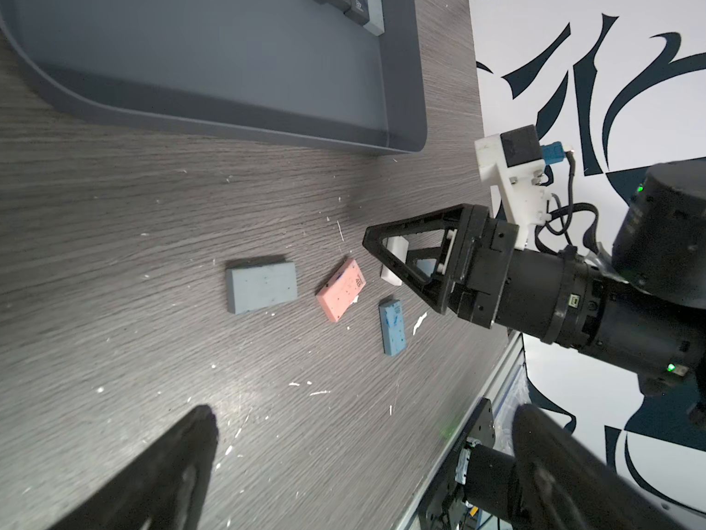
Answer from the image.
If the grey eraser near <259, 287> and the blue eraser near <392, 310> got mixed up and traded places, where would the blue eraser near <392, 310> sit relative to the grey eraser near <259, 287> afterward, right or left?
left
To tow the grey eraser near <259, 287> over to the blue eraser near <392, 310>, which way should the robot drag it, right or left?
right
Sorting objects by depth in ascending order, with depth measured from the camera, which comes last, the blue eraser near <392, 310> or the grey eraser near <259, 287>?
the blue eraser
